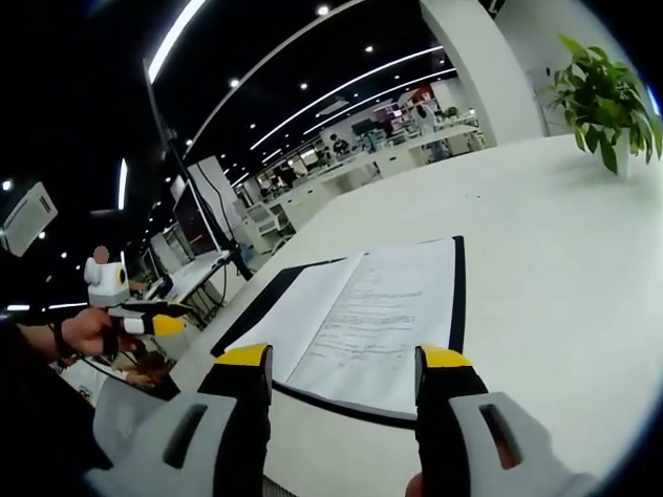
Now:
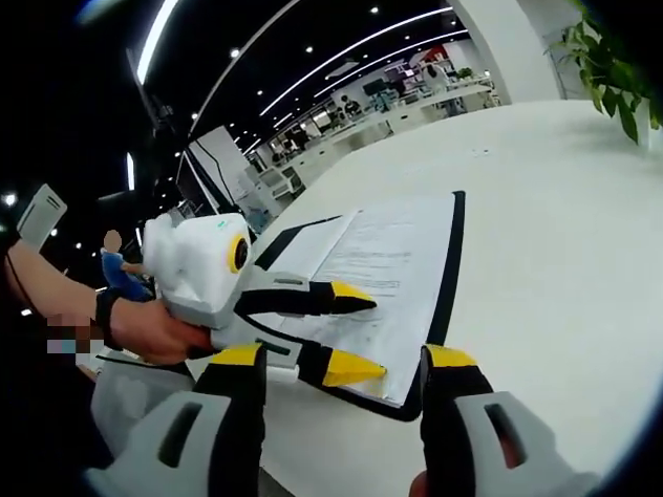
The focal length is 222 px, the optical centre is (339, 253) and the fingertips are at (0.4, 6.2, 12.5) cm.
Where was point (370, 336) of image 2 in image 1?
[396, 365]
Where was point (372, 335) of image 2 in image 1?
[398, 364]
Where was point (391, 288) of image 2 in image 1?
[407, 323]
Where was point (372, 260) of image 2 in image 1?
[385, 301]
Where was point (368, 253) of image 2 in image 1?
[381, 294]
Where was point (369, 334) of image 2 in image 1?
[395, 364]
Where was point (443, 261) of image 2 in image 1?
[451, 299]
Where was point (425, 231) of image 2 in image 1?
[431, 273]
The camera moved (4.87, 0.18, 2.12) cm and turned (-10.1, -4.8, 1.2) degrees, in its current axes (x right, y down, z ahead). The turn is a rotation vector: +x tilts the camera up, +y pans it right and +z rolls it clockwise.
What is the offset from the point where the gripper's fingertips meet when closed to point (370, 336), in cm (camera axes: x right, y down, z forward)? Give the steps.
In image 1: (396, 365)
Lens distortion: too large to triangulate
Depth ≈ 19.1 cm
Right of the camera ≈ 2.9 cm
Down from the camera ≈ 7.5 cm
Offset = (right, down, depth) - fingertips = (2.9, 7.5, 19.1) - (0.4, 6.2, 12.5) = (2.5, 1.3, 6.6) cm
Between the fingers? no
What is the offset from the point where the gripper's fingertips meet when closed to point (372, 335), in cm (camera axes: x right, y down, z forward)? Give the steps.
In image 1: (398, 364)
Lens distortion: too large to triangulate
Depth ≈ 19.2 cm
Right of the camera ≈ 3.1 cm
Down from the camera ≈ 7.4 cm
Offset = (right, down, depth) - fingertips = (3.1, 7.4, 19.2) - (0.4, 6.2, 12.5) = (2.7, 1.2, 6.7) cm
Between the fingers? no
